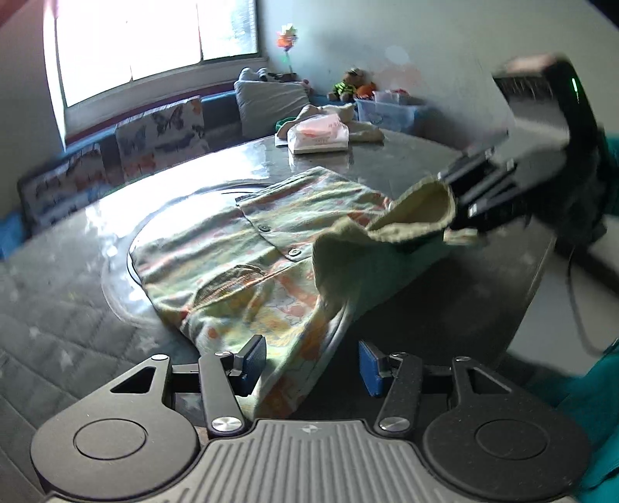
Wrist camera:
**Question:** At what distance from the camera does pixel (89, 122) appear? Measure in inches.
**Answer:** 63 in.

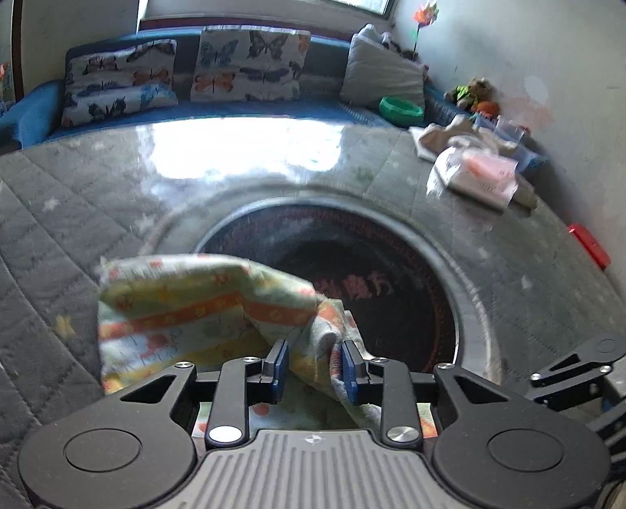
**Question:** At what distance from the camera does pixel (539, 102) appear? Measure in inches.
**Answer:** 50 in.

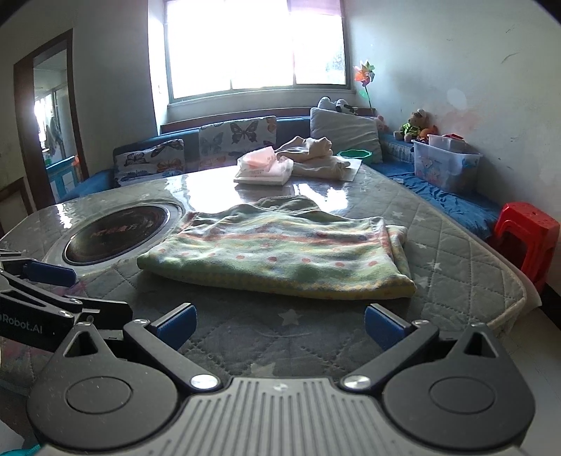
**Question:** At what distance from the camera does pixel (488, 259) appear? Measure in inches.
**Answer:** 11 in.

